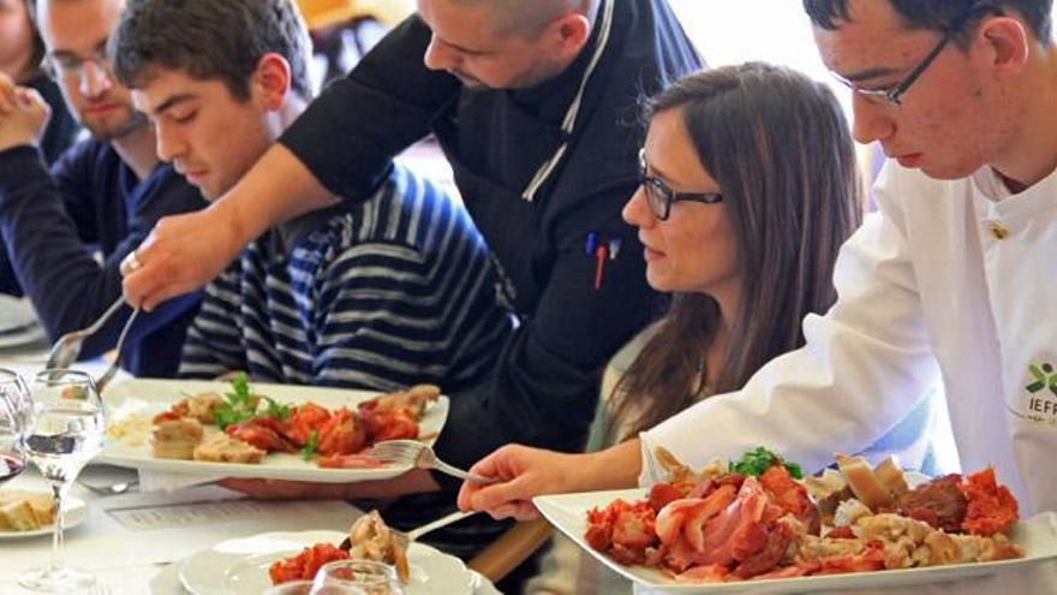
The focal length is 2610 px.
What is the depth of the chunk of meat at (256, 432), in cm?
258.1
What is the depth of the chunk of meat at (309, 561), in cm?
220.5
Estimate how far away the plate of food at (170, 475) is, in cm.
259.4
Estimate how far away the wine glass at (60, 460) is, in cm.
227.8
